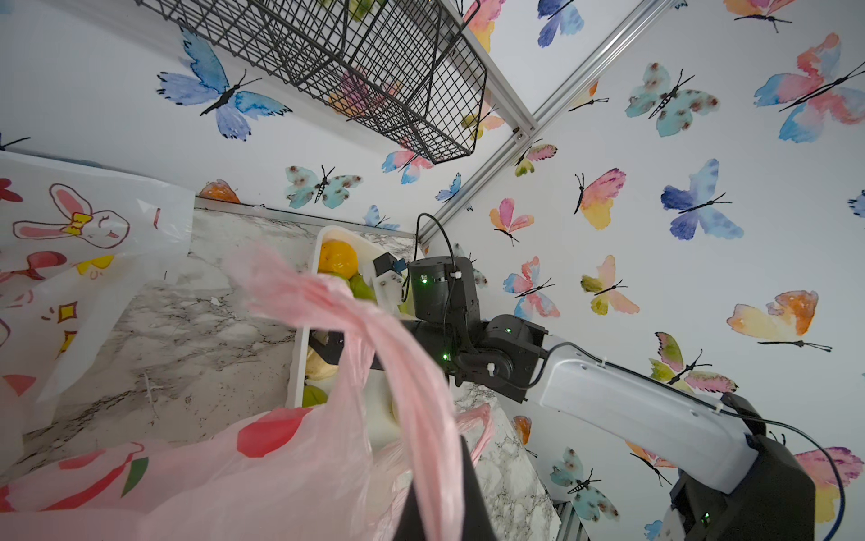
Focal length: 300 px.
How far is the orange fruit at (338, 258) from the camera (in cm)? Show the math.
Real size ~ 5.9 cm
Opposite edges: (320, 256), (357, 262)
Size in the image = sqrt((357 - 320)**2 + (262 - 256)**2) = 37 px
Distance from the camera = focal length * real size / size in the image = 300 * 5.9 / 37 = 47.8 cm
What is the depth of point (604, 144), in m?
0.654
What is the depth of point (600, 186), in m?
0.660
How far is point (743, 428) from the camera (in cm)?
23.6
